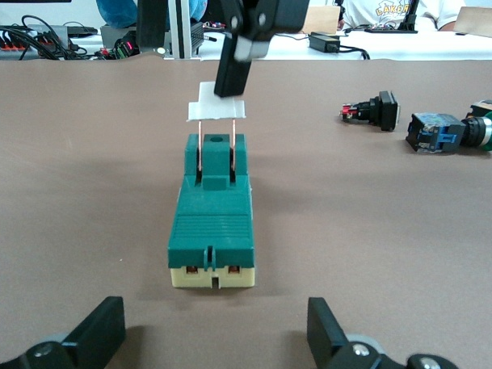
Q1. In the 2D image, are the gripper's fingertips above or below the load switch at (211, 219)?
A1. below

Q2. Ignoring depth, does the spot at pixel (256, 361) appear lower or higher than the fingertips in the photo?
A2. lower

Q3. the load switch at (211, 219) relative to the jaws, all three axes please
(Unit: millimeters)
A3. left 3, up 50 and forward 9

